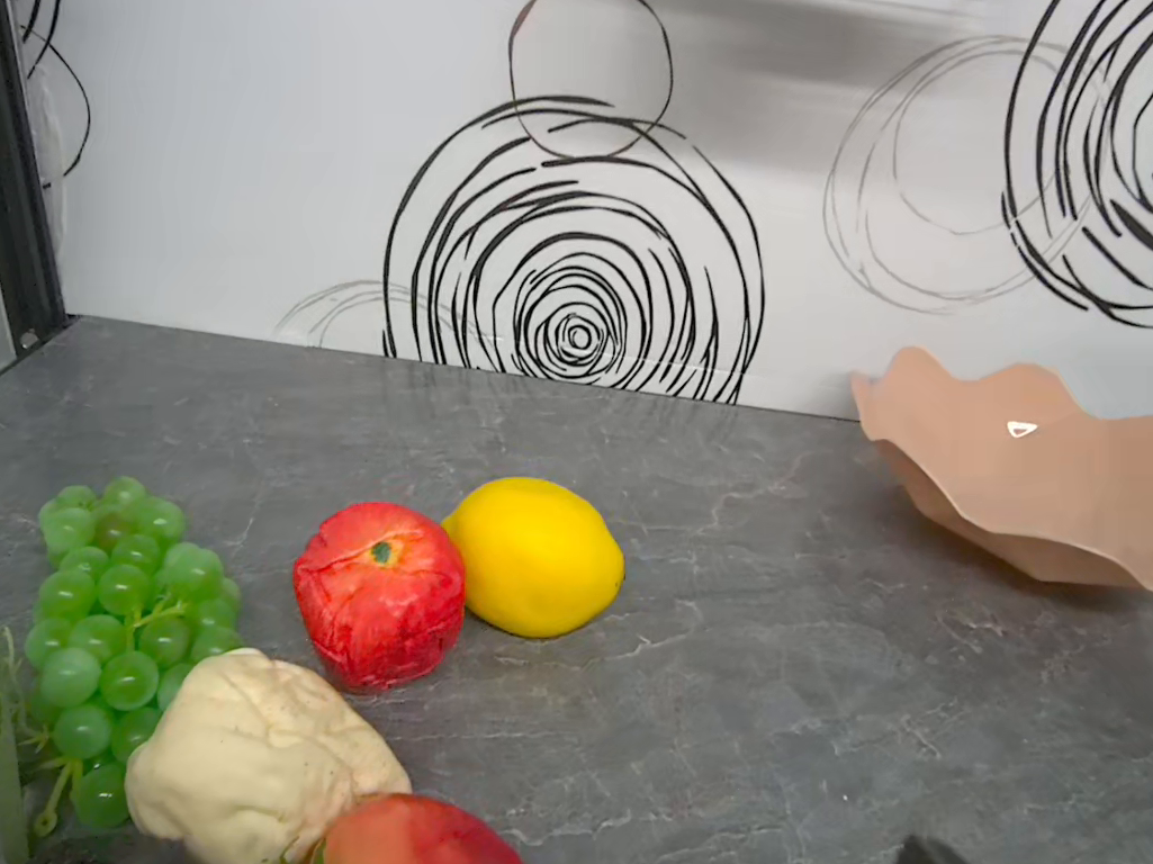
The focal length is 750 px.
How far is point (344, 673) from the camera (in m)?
0.29
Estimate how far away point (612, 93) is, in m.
0.56
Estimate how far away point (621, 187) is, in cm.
59.0
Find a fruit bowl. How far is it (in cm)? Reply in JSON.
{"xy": [1097, 502], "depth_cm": 52.1}
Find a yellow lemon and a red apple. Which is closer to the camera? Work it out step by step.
Yellow lemon: at (527, 530), depth ≈ 34.3 cm
Red apple: at (377, 577), depth ≈ 28.9 cm
Depths: 28.9 < 34.3
Closer to the camera: red apple
